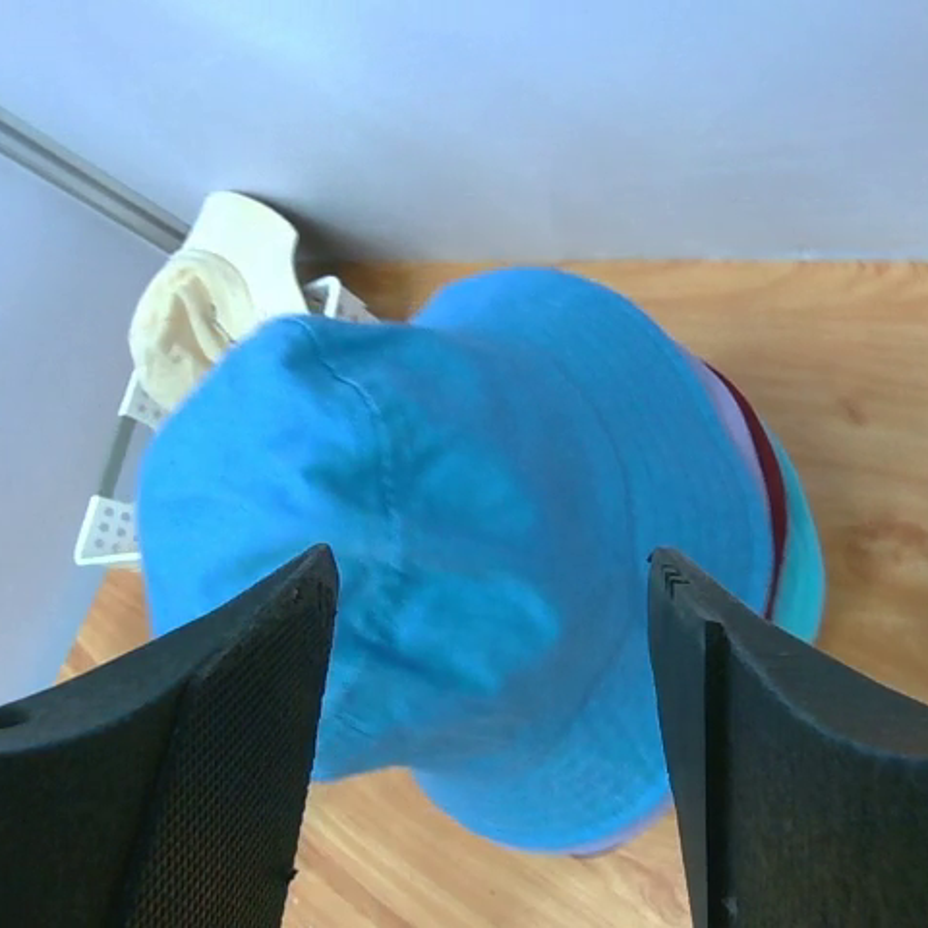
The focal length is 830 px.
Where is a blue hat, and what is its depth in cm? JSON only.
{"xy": [486, 443], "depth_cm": 24.8}
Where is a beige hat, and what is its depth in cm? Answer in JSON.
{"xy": [225, 285], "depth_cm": 69.0}
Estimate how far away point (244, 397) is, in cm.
25.0
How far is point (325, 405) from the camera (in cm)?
24.0
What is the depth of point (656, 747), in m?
0.277
